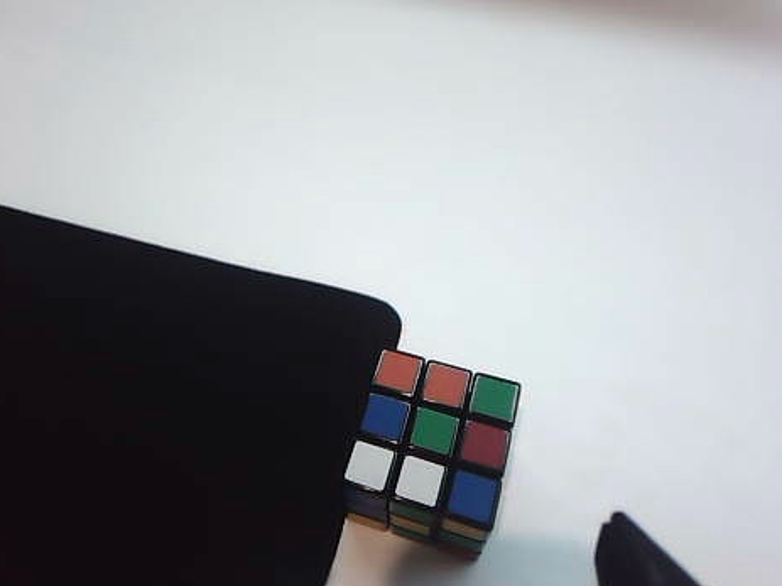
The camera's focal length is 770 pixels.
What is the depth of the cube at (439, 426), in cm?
30.9
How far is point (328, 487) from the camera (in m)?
0.33
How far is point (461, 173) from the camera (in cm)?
42.5
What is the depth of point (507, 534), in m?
0.32
